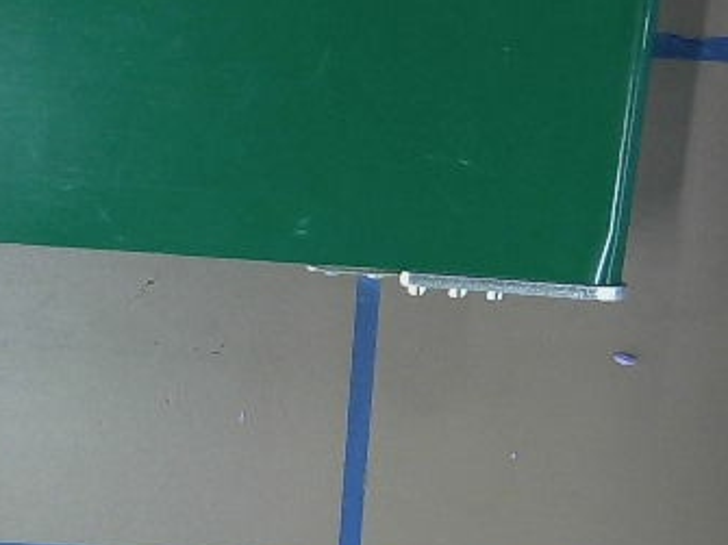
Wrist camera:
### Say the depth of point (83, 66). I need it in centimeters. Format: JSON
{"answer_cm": 34}

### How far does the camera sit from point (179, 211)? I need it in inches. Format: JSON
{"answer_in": 14}

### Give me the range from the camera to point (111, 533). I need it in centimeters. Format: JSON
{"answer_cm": 45}

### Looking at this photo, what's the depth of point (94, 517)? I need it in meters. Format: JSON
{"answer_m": 0.45}

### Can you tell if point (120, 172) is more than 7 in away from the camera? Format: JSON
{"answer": true}

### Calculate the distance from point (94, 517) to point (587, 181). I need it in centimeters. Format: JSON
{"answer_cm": 26}

